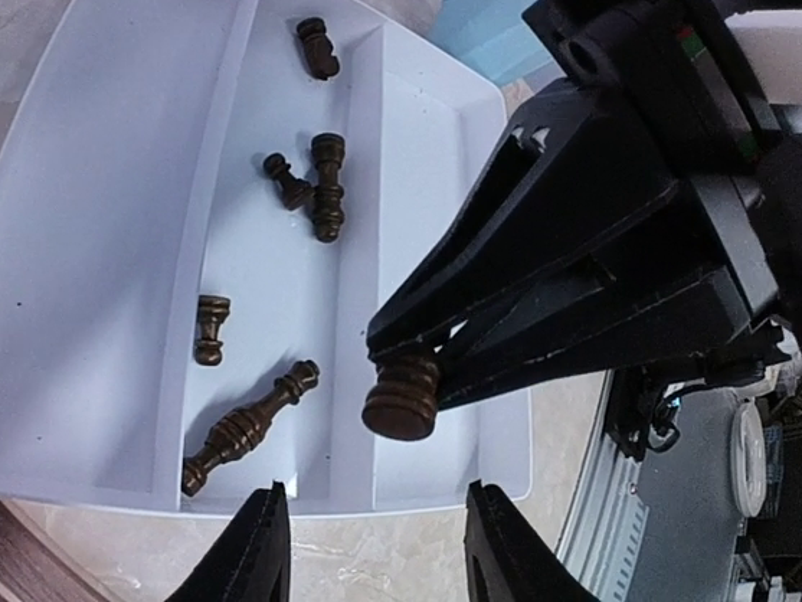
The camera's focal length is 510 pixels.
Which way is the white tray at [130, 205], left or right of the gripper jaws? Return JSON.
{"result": "left"}
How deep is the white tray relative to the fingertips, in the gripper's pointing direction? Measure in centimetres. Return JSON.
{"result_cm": 12.1}
